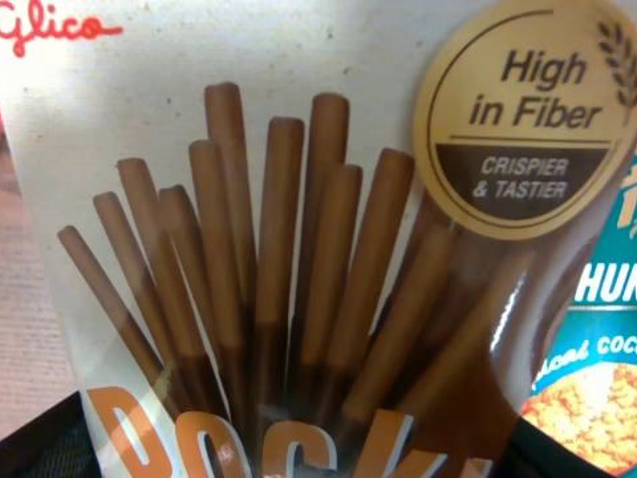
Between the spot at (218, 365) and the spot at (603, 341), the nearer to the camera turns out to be the spot at (218, 365).
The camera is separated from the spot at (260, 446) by 6.4 centimetres.
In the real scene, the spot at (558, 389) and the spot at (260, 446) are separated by 12.2 centimetres, point to point.
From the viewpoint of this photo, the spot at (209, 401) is 6.2 centimetres away.
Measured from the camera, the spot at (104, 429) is 6.7 centimetres away.
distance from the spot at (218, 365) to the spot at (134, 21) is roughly 4.5 centimetres
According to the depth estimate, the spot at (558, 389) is 14.8 centimetres from the camera.
